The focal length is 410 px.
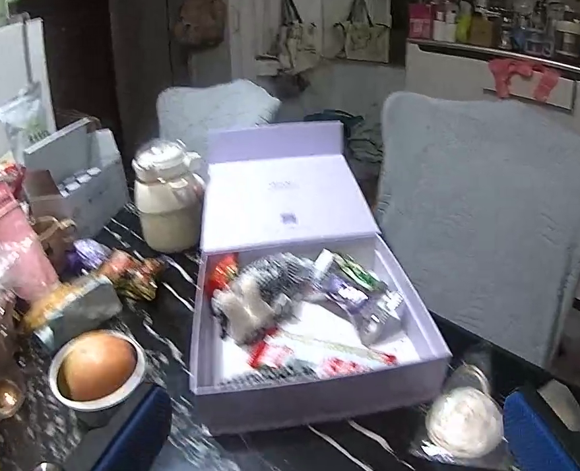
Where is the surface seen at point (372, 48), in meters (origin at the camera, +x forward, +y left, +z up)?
(2.446, -0.515, 1.250)

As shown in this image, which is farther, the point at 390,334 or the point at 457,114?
the point at 457,114

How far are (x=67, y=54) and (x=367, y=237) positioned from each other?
3799 millimetres

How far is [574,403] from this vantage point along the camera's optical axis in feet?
0.931

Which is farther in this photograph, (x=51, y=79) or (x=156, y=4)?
(x=51, y=79)

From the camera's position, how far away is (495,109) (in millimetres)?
635

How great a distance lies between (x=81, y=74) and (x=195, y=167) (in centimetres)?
355.0

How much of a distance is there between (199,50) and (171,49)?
76.6cm

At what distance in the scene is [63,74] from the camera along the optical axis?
10.302 feet

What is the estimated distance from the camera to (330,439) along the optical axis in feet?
1.037

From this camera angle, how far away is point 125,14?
3120 mm

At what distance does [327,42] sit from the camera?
231.6 cm

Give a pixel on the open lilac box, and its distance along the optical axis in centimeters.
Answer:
(309, 404), 32.0 centimeters

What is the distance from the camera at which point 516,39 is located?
138.8 cm

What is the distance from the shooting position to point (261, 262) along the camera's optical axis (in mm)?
468

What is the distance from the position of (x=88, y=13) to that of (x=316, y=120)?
104.24 inches

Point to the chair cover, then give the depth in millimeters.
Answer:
[494, 219], 603 millimeters

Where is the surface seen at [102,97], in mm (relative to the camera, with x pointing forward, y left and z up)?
(3487, 1839, 1357)

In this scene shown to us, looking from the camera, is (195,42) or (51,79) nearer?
(195,42)
